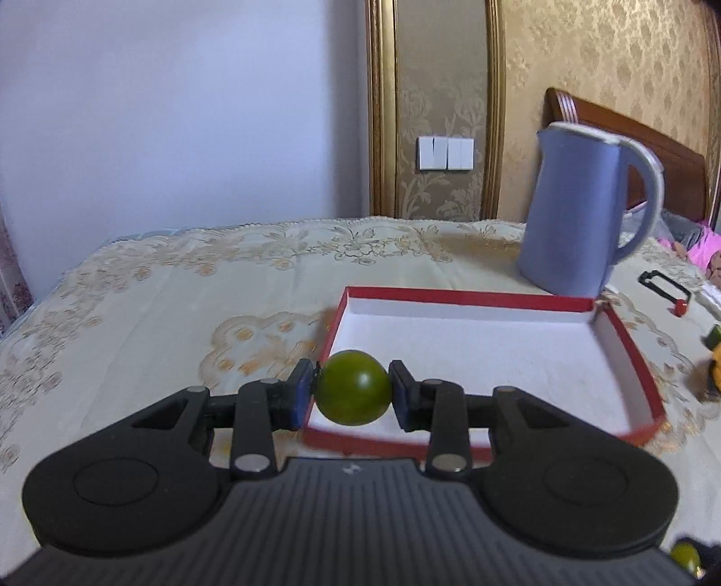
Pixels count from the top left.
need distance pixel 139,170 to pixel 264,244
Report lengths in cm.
53.7 cm.
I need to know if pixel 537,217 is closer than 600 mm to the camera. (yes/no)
Yes.
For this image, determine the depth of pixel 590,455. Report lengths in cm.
5.1 cm.
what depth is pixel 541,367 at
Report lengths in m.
0.291 m.
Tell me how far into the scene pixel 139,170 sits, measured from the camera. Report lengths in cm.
75.0 cm.
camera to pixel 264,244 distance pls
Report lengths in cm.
55.4 cm.
